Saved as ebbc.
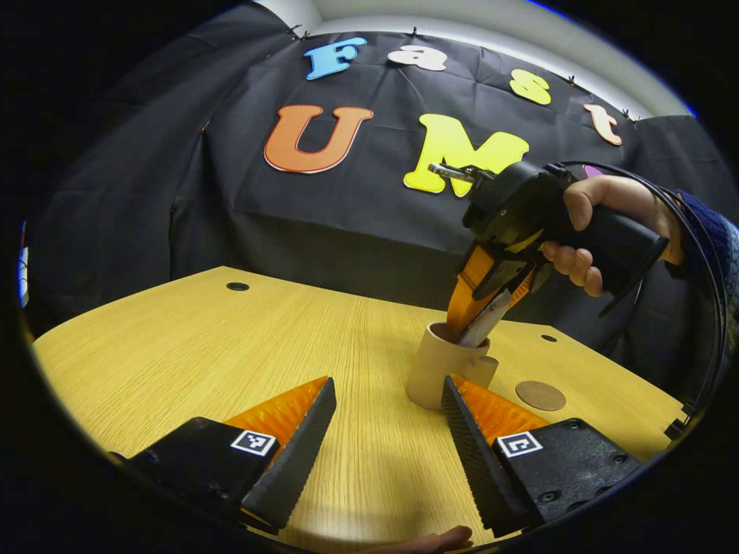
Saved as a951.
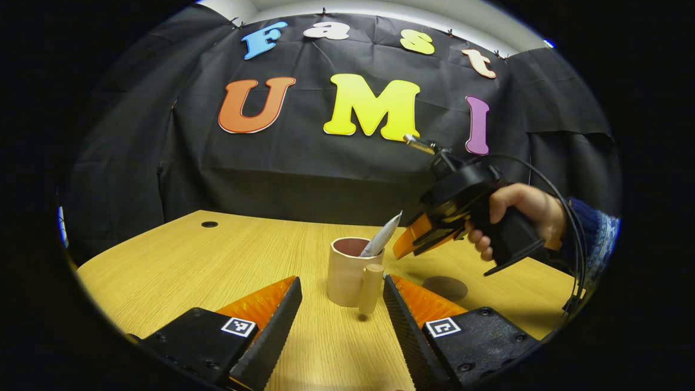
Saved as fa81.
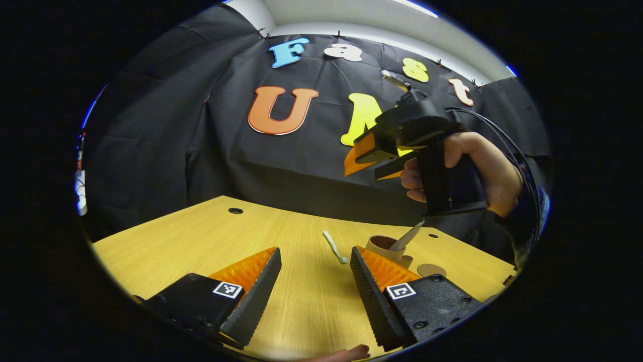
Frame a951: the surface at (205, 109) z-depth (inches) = 20.1
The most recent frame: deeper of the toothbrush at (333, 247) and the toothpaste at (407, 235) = toothbrush
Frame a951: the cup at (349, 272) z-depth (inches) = 8.3
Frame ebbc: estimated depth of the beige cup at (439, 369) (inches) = 8.6
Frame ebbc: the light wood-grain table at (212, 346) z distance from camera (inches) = 9.8
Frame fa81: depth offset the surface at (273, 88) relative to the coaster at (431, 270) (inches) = 13.4
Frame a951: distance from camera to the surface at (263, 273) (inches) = 10.8
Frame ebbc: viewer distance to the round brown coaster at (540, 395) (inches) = 10.0
